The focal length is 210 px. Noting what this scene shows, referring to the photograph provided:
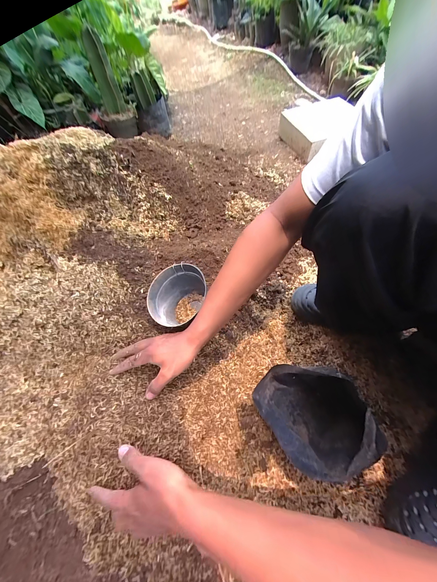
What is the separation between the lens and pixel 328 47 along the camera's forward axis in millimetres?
1363

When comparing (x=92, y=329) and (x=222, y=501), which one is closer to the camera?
(x=222, y=501)

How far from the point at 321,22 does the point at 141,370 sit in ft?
8.449

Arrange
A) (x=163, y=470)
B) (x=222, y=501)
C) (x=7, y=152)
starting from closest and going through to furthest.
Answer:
(x=222, y=501), (x=163, y=470), (x=7, y=152)

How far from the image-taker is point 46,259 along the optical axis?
1.573ft

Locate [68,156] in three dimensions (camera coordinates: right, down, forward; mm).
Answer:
(-354, -318, 503)

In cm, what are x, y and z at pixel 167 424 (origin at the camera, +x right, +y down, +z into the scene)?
(-8.9, 23.5, 37.4)

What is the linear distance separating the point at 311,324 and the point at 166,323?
36.4 centimetres

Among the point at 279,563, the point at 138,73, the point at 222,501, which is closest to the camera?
the point at 279,563

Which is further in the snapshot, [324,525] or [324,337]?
[324,337]

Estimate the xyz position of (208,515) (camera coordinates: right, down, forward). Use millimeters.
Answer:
(-11, 239, 227)

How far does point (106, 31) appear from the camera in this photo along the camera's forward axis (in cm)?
118.5

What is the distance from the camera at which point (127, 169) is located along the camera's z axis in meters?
0.557

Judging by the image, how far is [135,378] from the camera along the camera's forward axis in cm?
40.2

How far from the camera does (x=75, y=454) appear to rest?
351 millimetres

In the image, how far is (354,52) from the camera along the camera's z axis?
4.062ft

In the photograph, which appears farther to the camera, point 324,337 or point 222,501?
point 324,337

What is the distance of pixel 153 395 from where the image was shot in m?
0.373

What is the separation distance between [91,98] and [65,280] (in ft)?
4.622

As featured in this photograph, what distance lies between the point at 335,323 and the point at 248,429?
11.17 inches

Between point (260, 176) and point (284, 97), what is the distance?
3.482ft

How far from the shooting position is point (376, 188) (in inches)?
7.10

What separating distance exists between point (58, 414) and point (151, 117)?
1383 millimetres
